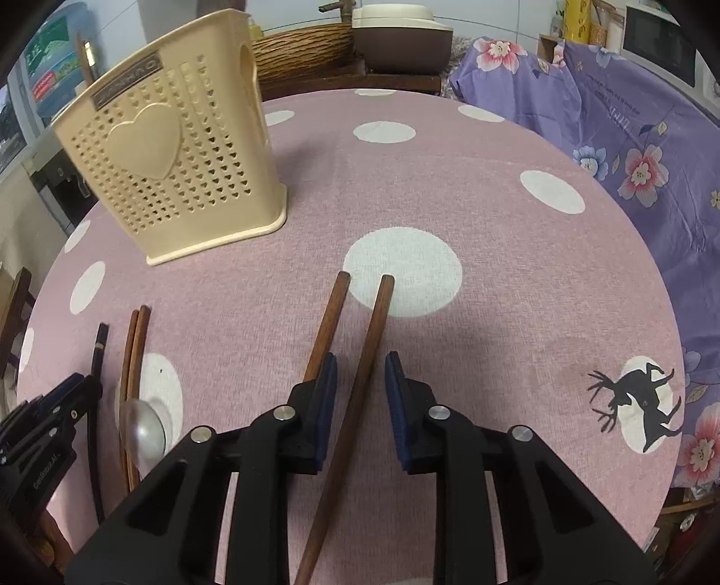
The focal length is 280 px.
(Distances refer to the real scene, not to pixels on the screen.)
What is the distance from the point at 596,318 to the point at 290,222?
0.225m

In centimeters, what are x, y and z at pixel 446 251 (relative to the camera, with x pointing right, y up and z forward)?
(5.4, 2.5, 16.9)

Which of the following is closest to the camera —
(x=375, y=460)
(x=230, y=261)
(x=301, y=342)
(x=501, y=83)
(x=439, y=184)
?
(x=375, y=460)

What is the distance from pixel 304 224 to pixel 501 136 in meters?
0.270

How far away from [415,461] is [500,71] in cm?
71.2

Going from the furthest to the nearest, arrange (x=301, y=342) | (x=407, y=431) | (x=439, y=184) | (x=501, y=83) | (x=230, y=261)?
1. (x=501, y=83)
2. (x=439, y=184)
3. (x=230, y=261)
4. (x=301, y=342)
5. (x=407, y=431)

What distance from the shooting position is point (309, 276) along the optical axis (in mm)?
166

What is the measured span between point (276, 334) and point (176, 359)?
6.9cm

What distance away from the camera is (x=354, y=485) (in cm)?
9.9

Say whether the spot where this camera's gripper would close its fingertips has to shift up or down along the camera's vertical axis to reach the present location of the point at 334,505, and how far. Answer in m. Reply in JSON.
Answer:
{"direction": "down", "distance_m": 0.057}

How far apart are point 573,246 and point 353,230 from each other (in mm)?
170

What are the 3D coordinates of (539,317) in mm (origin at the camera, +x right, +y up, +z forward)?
(104, -15, 136)

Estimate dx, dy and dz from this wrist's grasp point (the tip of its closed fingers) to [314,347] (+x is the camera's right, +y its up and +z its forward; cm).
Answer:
(-2.4, 0.8, 0.6)

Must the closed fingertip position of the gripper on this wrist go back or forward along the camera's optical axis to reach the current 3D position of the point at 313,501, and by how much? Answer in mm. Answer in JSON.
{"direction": "back", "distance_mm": 35}

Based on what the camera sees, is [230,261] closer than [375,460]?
No

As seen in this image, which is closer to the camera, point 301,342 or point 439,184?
point 301,342

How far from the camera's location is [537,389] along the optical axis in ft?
0.373

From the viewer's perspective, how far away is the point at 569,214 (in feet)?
0.608

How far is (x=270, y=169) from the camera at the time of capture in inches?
6.78

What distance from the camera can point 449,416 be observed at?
0.242 ft

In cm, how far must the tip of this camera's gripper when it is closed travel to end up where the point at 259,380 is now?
5.4

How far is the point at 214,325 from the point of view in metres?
0.150

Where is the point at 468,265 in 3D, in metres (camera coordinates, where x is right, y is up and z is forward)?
(0.066, 0.015, 0.161)

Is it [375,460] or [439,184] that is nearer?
[375,460]

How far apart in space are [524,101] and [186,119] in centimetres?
66.7

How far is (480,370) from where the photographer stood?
12.4 cm

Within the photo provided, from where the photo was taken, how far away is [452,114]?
31.1 centimetres
